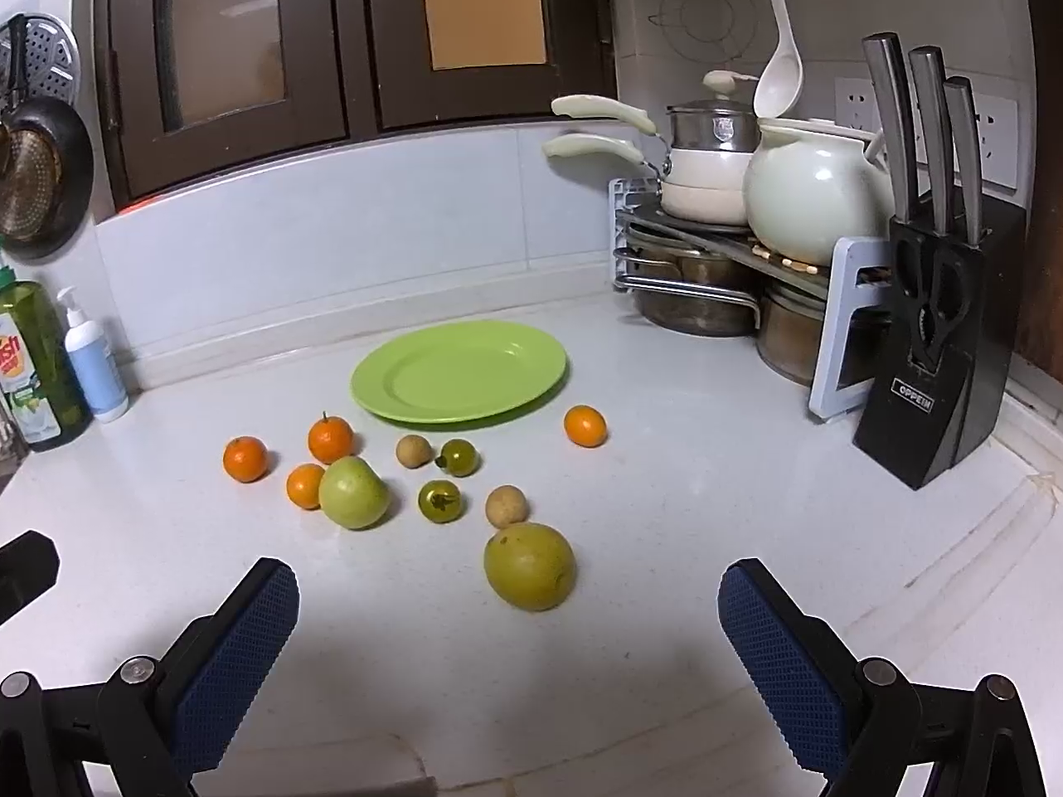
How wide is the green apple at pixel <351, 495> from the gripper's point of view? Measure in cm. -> 4.9 centimetres
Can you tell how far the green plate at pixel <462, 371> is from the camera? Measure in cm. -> 53.0 centimetres
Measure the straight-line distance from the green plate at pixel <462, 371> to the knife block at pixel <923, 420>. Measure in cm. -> 43.7 centimetres
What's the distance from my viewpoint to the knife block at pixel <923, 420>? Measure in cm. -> 29.7 centimetres
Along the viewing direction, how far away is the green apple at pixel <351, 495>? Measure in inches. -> 12.7 inches
